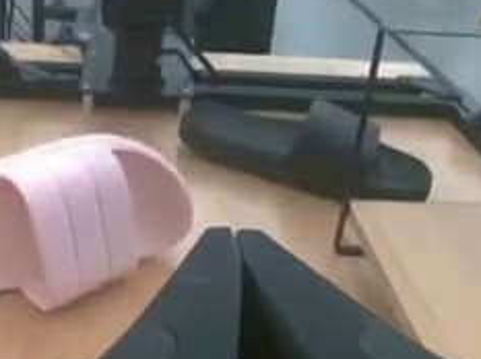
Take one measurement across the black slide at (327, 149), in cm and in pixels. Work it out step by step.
Real size ≈ 23.4 cm
Edges: (191, 107), (430, 182)
Size in pixels = √((430 − 191)² + (182 − 107)²) = 250 px
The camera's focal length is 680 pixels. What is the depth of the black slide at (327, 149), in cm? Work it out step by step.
Distance from the camera = focal length × real size / size in pixels = 680 × 23.4 / 250 = 63.6 cm
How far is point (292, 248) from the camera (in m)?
0.528
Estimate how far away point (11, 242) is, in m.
0.445
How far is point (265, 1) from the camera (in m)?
2.494
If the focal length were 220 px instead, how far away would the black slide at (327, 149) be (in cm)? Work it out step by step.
Distance from the camera = focal length × real size / size in pixels = 220 × 23.4 / 250 = 20.6 cm
